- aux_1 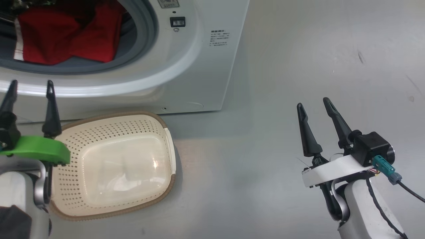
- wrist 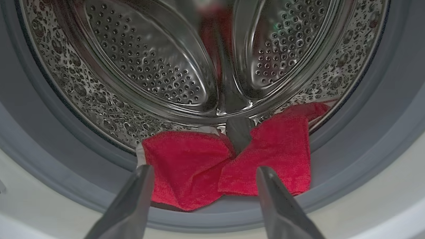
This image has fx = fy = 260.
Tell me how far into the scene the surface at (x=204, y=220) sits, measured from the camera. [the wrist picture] 22.7 centimetres
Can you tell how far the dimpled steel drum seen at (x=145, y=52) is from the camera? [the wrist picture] 52.9 centimetres
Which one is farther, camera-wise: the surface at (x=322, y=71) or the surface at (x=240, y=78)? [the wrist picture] The surface at (x=240, y=78)
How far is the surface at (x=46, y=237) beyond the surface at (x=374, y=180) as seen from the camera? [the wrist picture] 3.0 centimetres
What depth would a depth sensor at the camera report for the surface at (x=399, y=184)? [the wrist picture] 19.9 centimetres
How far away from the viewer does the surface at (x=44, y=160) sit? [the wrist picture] 19.3 centimetres
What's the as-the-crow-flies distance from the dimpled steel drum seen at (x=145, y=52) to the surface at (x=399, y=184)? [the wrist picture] 47.1 centimetres
